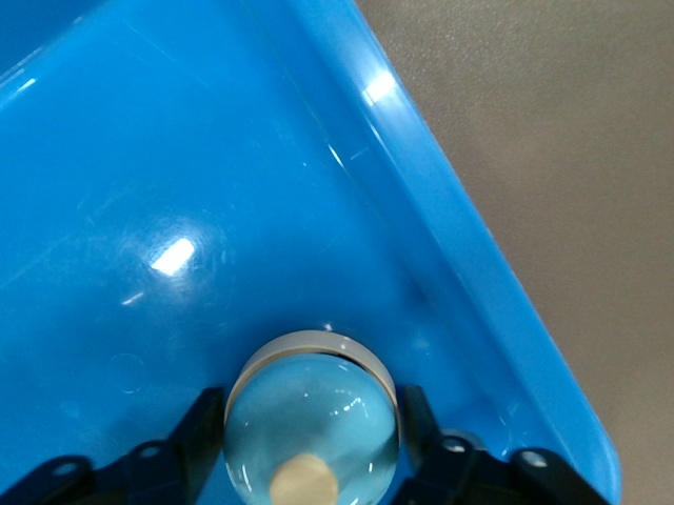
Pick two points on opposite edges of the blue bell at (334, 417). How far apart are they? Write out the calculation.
Physical span ≈ 5.7 cm
Opposite edges: (224, 417), (400, 417)
Apparent span = 400 − 224 = 176 px
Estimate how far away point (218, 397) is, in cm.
14.7
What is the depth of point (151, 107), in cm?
14.0
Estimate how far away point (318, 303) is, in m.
0.149
